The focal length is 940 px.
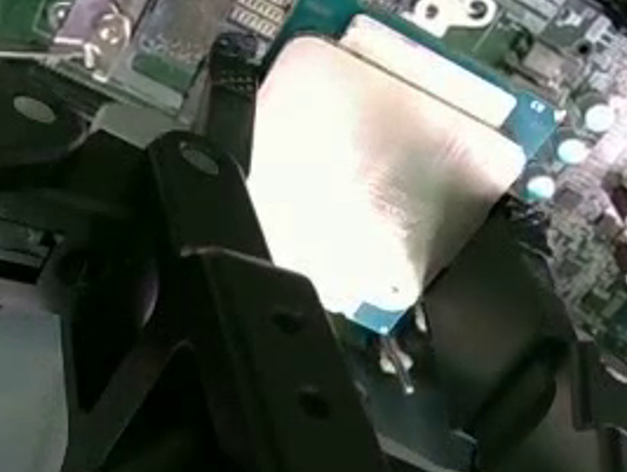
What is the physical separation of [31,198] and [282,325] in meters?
0.03

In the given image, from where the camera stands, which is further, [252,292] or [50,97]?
[50,97]

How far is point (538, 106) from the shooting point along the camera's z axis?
0.14 meters

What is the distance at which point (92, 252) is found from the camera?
0.345 ft

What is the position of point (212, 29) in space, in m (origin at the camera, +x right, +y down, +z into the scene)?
(-0.027, -0.055, 0.247)

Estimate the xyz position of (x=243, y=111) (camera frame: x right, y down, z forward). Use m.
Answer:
(-0.010, -0.017, 0.130)

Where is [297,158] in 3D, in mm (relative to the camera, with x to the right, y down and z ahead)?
(-3, -12, 145)

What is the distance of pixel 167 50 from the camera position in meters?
0.25

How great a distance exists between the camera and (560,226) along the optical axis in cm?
28.8

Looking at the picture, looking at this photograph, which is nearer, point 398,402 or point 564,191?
point 564,191

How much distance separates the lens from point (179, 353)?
8.7cm

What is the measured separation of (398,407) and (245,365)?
23.6cm

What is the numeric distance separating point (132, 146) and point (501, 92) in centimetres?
5.9

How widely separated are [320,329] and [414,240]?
0.231ft

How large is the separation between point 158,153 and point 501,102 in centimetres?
6.0

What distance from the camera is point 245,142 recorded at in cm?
12.3

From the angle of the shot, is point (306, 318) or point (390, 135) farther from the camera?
point (390, 135)

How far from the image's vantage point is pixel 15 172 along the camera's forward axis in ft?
0.31

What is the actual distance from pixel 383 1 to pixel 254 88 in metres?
0.12

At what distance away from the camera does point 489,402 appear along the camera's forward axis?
0.430ft

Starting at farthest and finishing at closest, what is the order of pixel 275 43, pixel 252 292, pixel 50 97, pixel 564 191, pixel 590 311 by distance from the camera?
pixel 590 311 > pixel 564 191 > pixel 275 43 > pixel 50 97 > pixel 252 292

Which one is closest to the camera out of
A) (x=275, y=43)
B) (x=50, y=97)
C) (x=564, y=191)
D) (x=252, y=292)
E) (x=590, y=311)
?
(x=252, y=292)

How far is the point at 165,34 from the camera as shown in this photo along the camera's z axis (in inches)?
9.74
